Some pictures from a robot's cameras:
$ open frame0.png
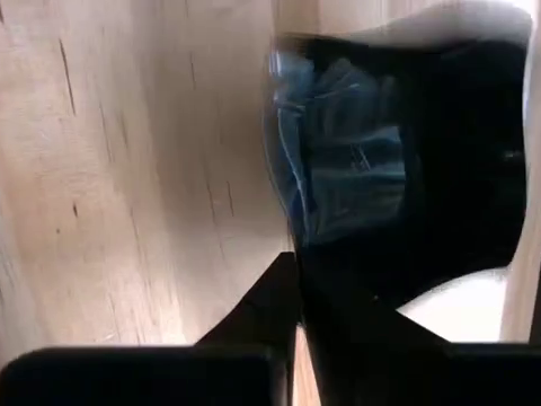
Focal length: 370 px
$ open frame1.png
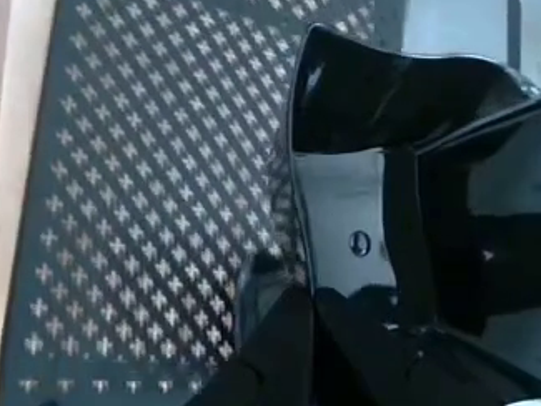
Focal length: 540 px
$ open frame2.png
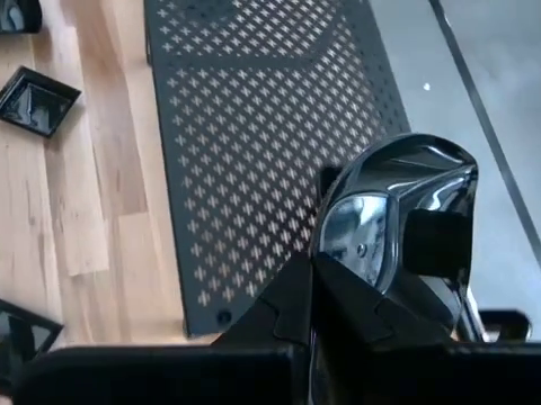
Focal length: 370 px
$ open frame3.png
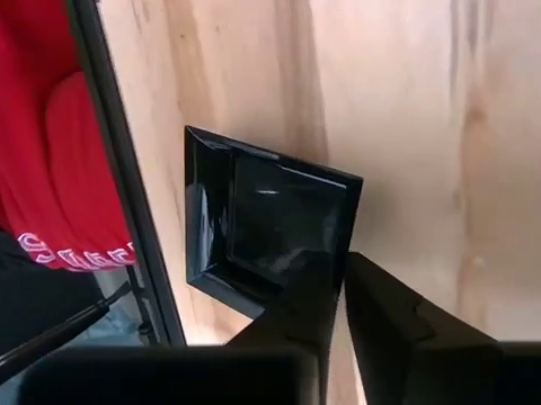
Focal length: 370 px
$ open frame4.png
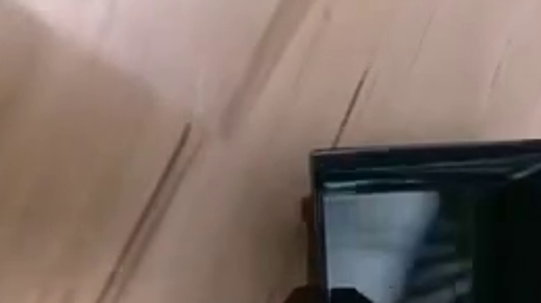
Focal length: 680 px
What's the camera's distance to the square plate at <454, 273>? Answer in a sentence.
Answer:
I'd say 12.1 cm.
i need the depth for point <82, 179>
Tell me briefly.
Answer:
10.9 cm from the camera.
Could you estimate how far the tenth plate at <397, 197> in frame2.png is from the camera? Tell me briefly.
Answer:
13.0 cm from the camera.
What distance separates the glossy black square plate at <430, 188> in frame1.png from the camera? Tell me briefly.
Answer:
Depth: 15.6 cm.
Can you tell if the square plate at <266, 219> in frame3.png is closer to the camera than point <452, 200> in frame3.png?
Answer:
Nope.
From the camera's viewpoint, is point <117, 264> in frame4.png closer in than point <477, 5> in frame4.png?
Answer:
Yep.
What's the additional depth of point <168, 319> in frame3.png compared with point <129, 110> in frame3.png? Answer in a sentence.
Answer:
Point <168, 319> in frame3.png is 3.3 cm farther back.
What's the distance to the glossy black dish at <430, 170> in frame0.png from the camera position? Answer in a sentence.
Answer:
That's 14.3 cm.
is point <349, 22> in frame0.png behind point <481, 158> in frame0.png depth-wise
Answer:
Nope.
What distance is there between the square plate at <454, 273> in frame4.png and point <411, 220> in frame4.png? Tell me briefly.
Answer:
Straight line: 1.3 cm.
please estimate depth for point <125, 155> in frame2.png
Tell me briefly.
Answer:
38.6 cm.
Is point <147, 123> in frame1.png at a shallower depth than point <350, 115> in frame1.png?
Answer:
Nope.
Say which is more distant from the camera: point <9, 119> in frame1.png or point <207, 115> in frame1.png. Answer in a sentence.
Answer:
Point <9, 119> in frame1.png is more distant.
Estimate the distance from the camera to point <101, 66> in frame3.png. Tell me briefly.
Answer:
16.2 cm or so.
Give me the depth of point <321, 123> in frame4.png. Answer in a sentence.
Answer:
The camera is 12.5 cm from point <321, 123> in frame4.png.
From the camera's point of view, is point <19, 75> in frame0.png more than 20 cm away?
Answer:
Nope.
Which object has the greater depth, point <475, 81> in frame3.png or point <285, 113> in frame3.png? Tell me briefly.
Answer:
Probably point <285, 113> in frame3.png.
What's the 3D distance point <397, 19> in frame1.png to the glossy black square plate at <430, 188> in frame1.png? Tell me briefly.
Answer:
Around 24.1 cm.
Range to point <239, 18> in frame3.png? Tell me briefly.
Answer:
11.6 cm.
